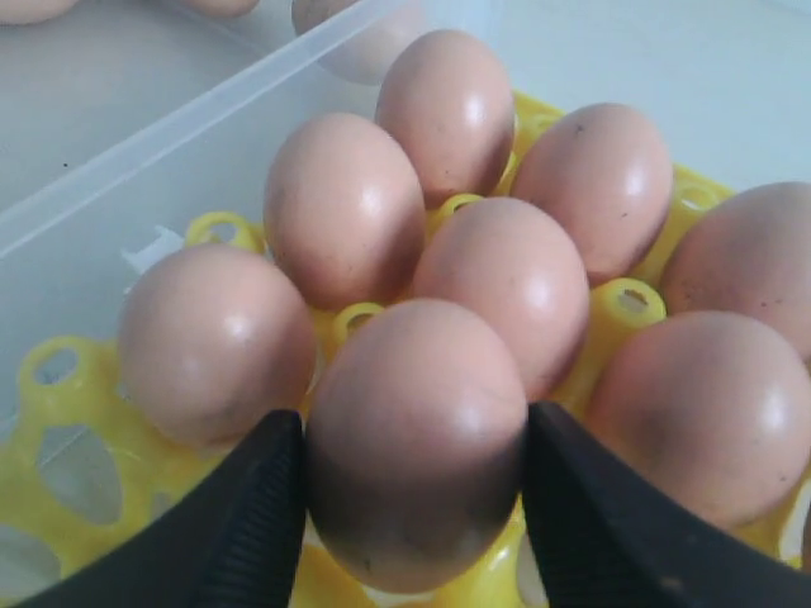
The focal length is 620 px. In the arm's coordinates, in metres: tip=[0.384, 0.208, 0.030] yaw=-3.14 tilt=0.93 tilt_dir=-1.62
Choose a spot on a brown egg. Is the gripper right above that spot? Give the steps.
Brown egg: pixel (416, 400)
Where the gripper would land: (411, 454)
Gap right in the picture ≈ -0.002 m
Gap up in the picture ≈ -0.002 m
Picture right, in the arm's axes = (cos(yaw), sin(yaw)) = (cos(-3.14), sin(-3.14)) = (-1.000, -0.002)
Picture up, in the arm's axes = (-sin(yaw), cos(yaw)) = (0.002, -1.000)
Move = gap right × picture right + gap up × picture up = -0.002 × (-1.000, -0.002) + (-0.002) × (0.002, -1.000) = (0.002, 0.002) m
New position = tip + move = (0.384, 0.208) + (0.002, 0.002) = (0.386, 0.210) m
Distance to move = √(0.002² + 0.002²) = 0.003 m
Lined up (within 0.02 m)? 0.003 < 0.02, so yes
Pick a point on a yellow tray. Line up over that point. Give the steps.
Yellow tray: pixel (606, 336)
Where the gripper would land: (411, 454)
Gap right in the picture ≈ 0.047 m
Gap up in the picture ≈ 0.032 m
Picture right, in the arm's axes = (cos(yaw), sin(yaw)) = (cos(-3.14), sin(-3.14)) = (-1.000, -0.002)
Picture up, in the arm's axes = (-sin(yaw), cos(yaw)) = (0.002, -1.000)
Move = gap right × picture right + gap up × picture up = 0.047 × (-1.000, -0.002) + 0.032 × (0.002, -1.000) = (-0.047, -0.032) m
New position = tip + move = (0.384, 0.208) + (-0.047, -0.032) = (0.337, 0.176) m
Distance to move = √((-0.047)² + (-0.032)²) = 0.057 m
Lined up already (within 0.02 m)? 0.057 ≥ 0.02, so no
